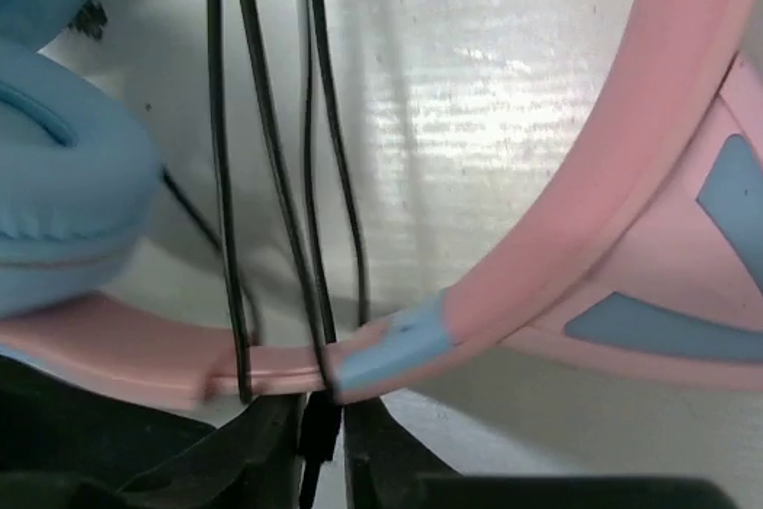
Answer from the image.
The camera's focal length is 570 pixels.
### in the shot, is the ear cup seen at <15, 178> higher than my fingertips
yes

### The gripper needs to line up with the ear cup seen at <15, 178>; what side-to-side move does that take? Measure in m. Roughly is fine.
left 0.05

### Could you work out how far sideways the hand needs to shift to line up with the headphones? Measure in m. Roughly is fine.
right 0.05

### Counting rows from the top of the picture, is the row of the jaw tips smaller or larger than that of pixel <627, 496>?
smaller

